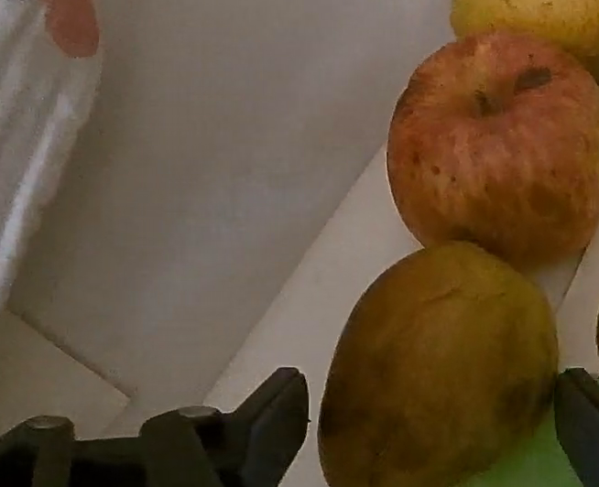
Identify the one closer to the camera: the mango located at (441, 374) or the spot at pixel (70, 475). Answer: the spot at pixel (70, 475)
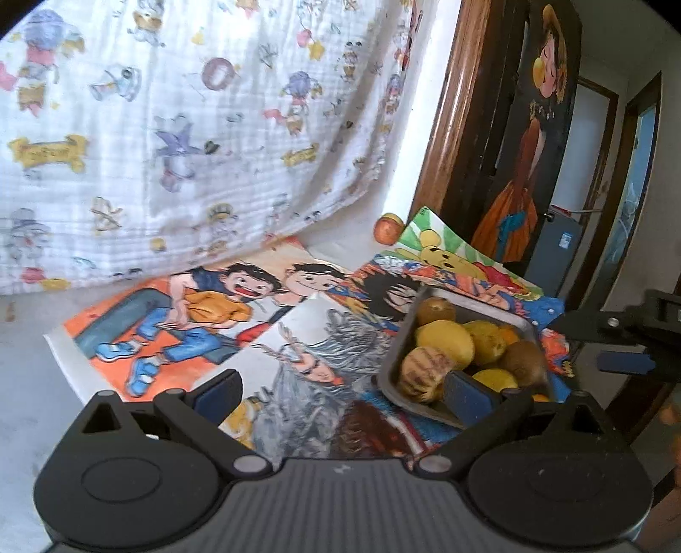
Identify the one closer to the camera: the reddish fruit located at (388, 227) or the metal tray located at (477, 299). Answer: the metal tray
